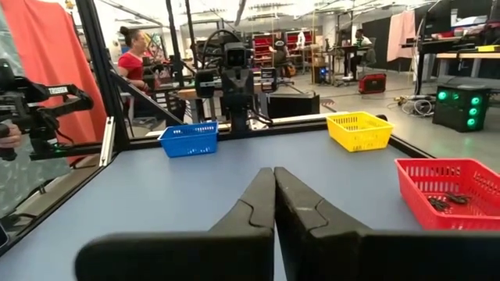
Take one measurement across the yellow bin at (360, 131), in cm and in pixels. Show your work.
Actual size ≈ 15.3 cm
Edges: (329, 134), (393, 127)
Apparent size = √((393 - 329)² + (134 - 127)²) = 64 px
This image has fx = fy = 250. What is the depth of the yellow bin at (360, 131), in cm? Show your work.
Distance from the camera = focal length · actual size / apparent size = 250 · 15.3 / 64 = 59.8 cm
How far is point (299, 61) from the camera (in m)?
4.14
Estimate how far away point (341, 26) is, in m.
4.07
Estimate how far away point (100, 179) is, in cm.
58.6
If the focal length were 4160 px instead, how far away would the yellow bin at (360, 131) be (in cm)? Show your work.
Distance from the camera = focal length · actual size / apparent size = 4160 · 15.3 / 64 = 994.5 cm
